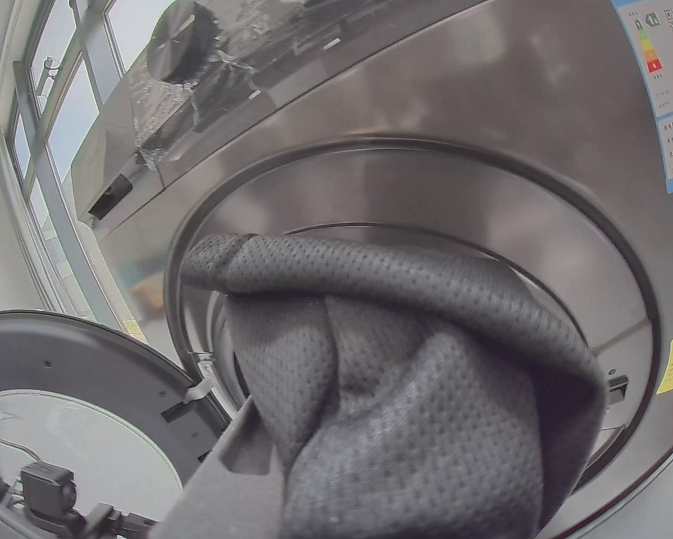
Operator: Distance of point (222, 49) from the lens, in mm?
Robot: Approximately 123 mm.
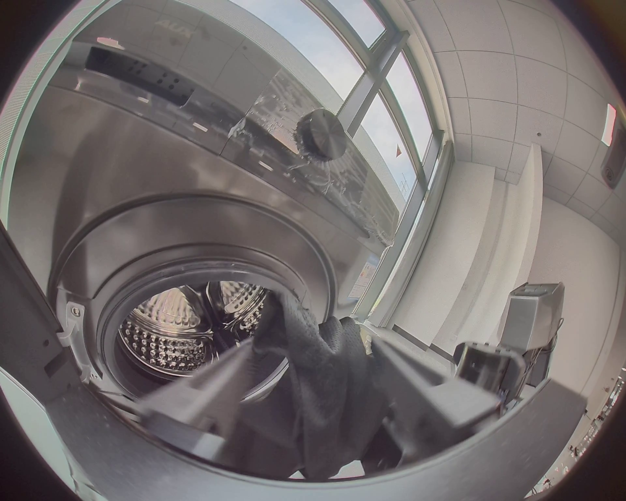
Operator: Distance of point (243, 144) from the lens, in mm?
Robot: Approximately 125 mm.
